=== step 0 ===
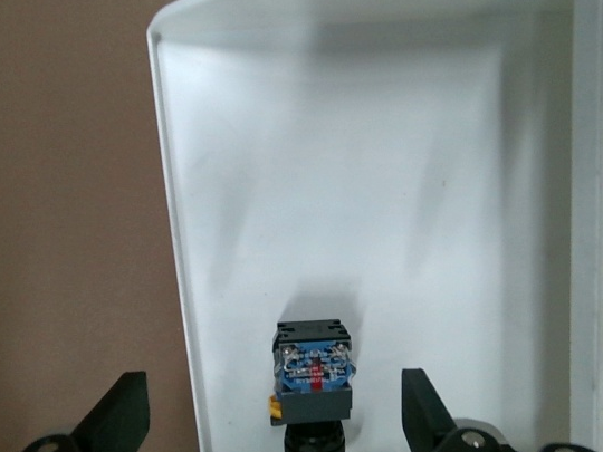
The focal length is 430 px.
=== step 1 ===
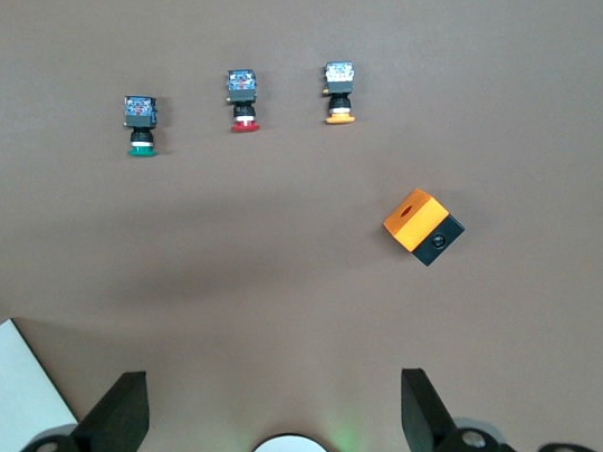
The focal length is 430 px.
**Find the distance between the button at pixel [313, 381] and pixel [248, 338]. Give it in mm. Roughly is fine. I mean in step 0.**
43

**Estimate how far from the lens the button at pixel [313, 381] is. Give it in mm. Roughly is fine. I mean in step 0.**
196

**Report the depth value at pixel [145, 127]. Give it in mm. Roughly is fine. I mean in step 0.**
276

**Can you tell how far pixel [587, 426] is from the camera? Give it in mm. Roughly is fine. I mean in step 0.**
171

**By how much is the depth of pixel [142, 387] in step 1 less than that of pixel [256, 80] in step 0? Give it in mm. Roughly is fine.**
56

